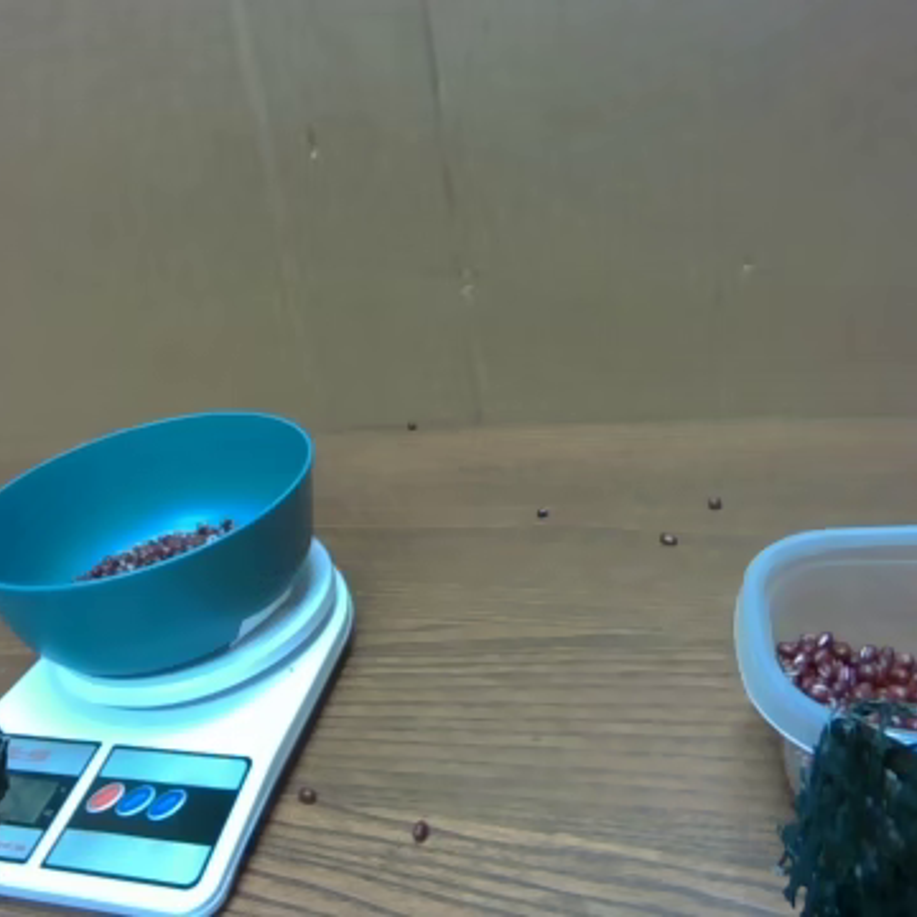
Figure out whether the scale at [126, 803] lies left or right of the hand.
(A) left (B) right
A
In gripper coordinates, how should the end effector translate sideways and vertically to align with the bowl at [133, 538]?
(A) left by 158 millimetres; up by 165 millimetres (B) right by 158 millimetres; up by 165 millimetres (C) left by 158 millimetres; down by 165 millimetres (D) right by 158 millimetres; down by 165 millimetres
C
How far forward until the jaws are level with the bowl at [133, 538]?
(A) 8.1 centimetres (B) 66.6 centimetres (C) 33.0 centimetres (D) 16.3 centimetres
C
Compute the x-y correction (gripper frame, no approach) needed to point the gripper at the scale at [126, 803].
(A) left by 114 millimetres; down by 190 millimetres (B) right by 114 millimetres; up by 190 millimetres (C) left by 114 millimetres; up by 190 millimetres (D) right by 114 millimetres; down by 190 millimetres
A
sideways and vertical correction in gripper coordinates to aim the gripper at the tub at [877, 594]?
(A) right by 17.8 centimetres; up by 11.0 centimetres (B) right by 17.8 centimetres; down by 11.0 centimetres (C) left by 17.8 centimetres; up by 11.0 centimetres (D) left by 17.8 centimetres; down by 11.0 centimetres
B
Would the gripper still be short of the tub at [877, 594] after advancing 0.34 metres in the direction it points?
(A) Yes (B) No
B
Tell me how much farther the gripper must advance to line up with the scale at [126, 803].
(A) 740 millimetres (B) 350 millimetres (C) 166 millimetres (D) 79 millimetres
C
